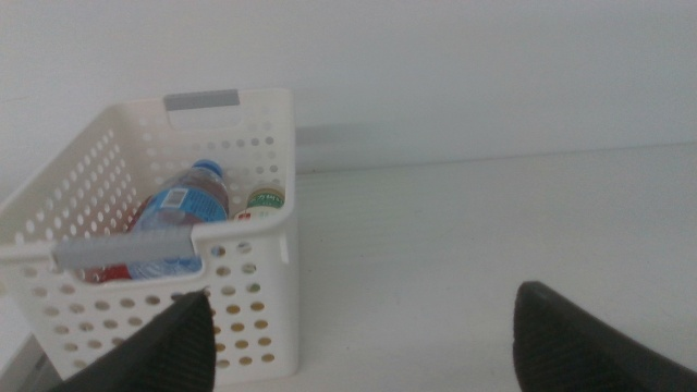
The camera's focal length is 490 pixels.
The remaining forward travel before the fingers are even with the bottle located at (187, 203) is 24.8 cm.
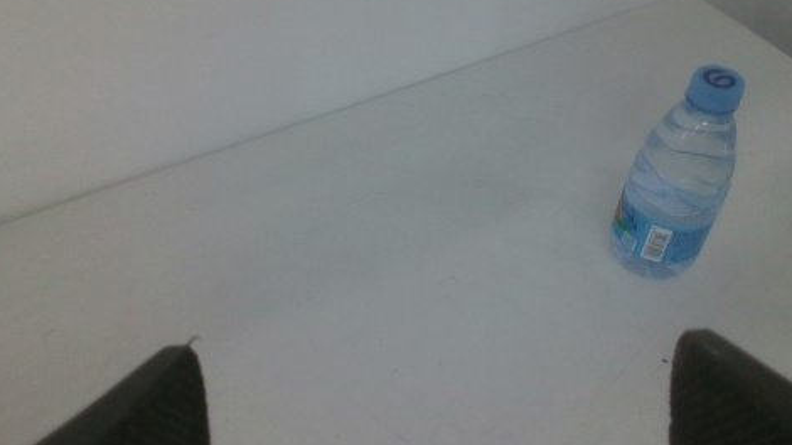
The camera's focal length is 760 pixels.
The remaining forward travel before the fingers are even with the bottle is 35.9 cm.
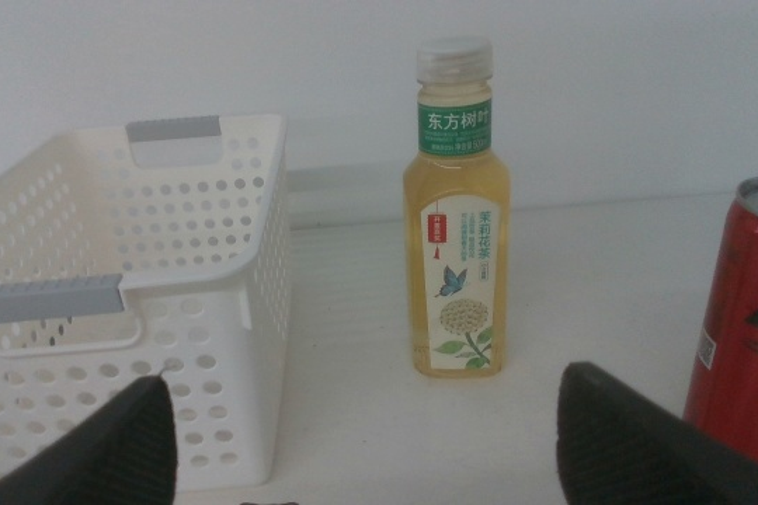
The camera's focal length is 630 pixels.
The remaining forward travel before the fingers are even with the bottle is 23.1 cm.
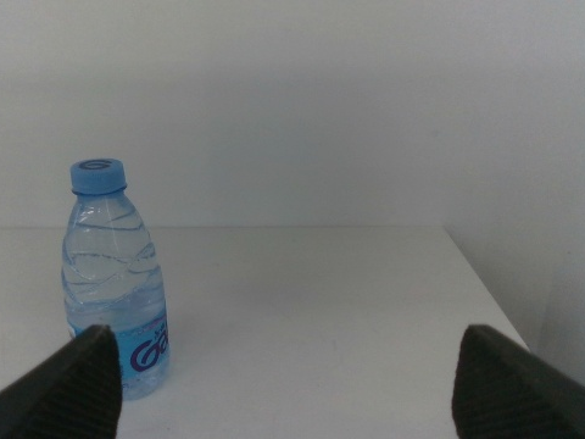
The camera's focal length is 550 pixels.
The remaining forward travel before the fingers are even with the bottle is 20.9 cm.
